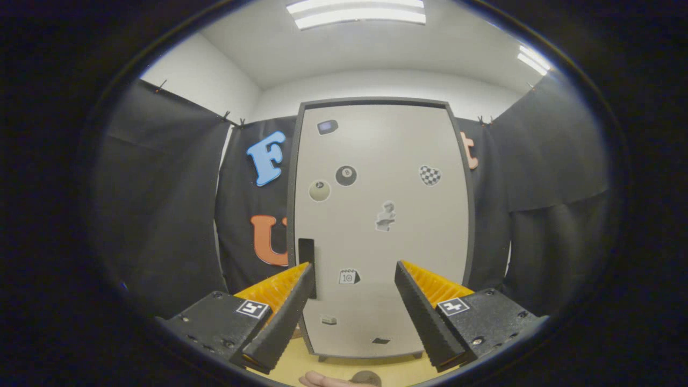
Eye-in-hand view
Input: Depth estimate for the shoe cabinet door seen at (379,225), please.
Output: Roughly 0.313 m from the viewpoint.
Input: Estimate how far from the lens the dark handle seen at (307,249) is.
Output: Roughly 0.318 m.
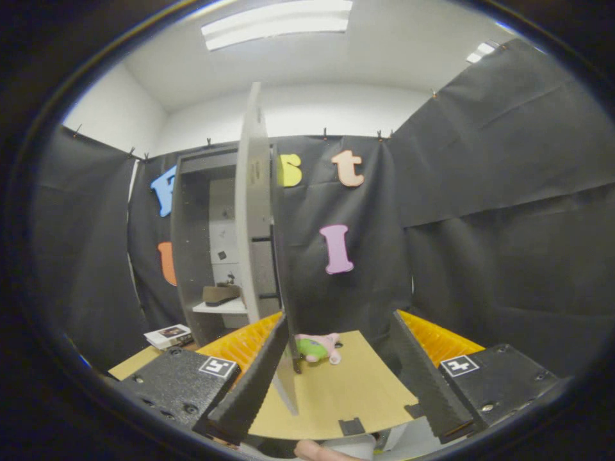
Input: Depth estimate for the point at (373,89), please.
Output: Roughly 1.393 m from the viewpoint.
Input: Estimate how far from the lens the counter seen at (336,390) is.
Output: Roughly 0.486 m.
